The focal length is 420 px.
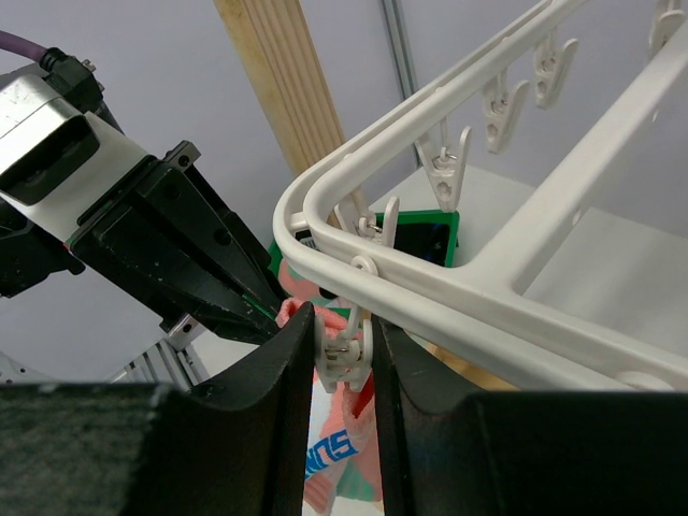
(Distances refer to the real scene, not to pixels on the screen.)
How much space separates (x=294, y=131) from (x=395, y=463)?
20.0 centimetres

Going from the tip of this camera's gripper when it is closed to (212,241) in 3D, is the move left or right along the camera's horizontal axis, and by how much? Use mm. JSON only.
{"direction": "left", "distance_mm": 68}

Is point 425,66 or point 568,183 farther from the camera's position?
point 425,66

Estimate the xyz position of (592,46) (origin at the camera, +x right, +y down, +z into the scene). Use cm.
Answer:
(34.2, -30.1, 58.4)

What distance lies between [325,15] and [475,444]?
0.855m

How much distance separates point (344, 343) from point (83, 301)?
750mm

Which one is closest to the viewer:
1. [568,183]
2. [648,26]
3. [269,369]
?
[269,369]

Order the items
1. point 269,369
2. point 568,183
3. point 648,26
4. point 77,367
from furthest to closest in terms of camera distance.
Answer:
point 77,367
point 648,26
point 568,183
point 269,369

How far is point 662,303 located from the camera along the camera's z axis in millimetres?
587

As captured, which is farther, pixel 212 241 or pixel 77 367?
pixel 77 367

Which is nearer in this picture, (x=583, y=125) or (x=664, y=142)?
(x=664, y=142)

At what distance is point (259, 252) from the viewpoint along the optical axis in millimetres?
239

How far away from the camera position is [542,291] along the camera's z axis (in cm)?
66.1

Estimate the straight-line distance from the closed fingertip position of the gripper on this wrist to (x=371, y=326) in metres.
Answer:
0.019

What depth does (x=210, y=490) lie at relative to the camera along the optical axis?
0.048m

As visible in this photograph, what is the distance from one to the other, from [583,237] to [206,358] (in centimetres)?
70.0

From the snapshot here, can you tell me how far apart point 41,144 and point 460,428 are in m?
0.185

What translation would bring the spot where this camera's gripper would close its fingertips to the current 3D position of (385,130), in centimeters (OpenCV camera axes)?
(1.7, -7.5, 3.9)

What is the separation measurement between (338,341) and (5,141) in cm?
14.7

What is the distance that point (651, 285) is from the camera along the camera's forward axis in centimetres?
61.1

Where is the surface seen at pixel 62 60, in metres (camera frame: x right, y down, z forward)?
(-0.119, -0.084, 0.174)

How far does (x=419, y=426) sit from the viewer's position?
0.181ft

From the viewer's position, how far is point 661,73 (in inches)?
6.08

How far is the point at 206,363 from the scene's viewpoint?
30.01 inches

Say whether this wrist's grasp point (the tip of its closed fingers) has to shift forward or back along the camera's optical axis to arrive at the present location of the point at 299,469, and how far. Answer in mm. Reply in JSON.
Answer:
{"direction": "back", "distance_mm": 47}

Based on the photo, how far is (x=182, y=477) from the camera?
0.133ft

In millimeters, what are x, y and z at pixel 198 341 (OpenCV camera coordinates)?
(-291, 155, 809)
